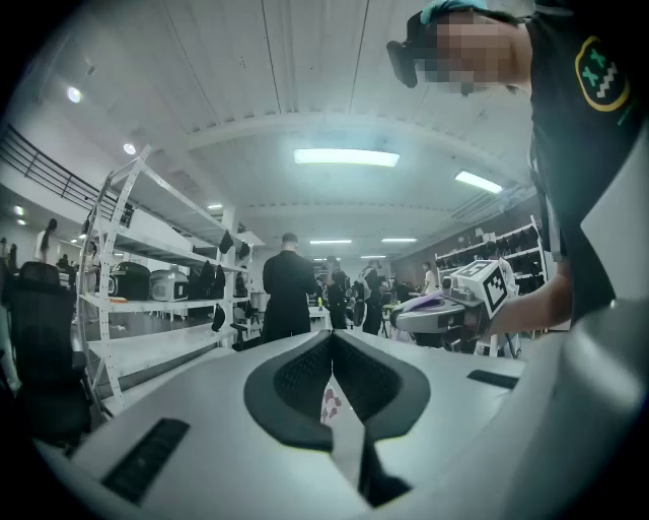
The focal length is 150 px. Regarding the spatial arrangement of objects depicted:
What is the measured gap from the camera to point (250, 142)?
5.170 ft

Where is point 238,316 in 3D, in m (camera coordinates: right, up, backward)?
(-1.622, -1.072, -2.505)

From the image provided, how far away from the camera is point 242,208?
2.973 metres

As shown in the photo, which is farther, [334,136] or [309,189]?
[309,189]

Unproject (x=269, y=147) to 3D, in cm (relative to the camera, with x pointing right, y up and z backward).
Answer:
(-76.1, 146.7, -170.3)

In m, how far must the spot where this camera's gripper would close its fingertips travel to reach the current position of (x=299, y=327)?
1.501

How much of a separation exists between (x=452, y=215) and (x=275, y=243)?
18.371 ft

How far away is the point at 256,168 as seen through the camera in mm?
2039

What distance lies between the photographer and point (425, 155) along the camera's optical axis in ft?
5.854

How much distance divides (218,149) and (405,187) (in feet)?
10.282

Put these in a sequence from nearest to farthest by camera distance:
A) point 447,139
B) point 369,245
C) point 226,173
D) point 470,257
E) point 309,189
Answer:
point 447,139 < point 226,173 < point 309,189 < point 470,257 < point 369,245

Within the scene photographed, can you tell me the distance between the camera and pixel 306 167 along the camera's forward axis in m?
2.130

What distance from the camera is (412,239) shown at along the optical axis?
485.6 centimetres

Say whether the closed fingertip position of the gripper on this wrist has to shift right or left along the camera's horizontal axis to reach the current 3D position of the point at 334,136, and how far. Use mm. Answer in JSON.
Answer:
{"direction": "right", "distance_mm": 84}

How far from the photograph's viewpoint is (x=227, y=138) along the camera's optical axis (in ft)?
4.069

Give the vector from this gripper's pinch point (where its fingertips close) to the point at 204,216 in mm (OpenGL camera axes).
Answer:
(-1212, 463, -1138)

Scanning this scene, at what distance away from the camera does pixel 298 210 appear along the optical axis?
326.2cm

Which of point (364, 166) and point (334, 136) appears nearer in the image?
point (334, 136)

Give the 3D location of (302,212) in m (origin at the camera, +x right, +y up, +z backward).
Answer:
(-0.528, 1.005, -3.273)

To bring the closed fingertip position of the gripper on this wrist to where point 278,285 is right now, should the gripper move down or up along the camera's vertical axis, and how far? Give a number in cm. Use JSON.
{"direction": "down", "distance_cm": 21.4}

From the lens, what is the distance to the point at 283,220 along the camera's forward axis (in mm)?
3828

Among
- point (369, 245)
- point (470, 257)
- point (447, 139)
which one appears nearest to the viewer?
point (447, 139)

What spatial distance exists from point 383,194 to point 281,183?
1.986 meters

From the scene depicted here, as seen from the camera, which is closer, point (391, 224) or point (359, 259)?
point (391, 224)

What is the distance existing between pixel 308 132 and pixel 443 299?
6.890ft

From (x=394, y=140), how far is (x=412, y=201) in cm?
180.9

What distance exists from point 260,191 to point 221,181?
721mm
